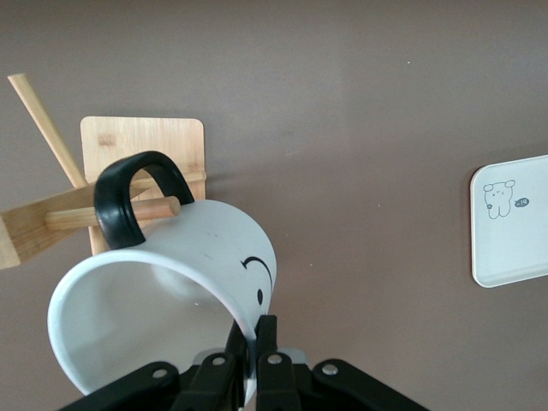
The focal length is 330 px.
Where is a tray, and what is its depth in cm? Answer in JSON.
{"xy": [509, 193], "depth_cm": 56.0}
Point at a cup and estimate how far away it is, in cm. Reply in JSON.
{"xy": [163, 297], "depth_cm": 21.3}
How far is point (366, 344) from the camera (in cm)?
57.7
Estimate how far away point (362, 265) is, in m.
0.547
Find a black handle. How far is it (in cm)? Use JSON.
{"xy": [115, 214], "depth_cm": 13.3}
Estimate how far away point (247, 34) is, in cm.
45.6
